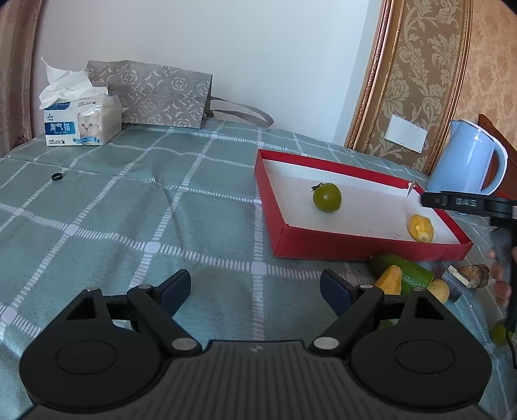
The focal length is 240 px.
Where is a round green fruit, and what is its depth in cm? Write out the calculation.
Pixel: (325, 194)
Edges: (326, 182), (327, 212)
Size in pixels = sqrt((327 - 326)**2 + (212 - 182)**2) = 30 px
True size ~ 3.6 cm
Distance from the camera = focal length * true size / size in pixels = 240 * 3.6 / 30 = 28.8 cm
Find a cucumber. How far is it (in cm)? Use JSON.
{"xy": [415, 276], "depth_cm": 18.4}
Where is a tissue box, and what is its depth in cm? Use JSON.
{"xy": [90, 121], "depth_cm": 30.2}
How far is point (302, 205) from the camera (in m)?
0.295
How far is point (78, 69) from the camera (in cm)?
58.5
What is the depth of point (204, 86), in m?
0.421
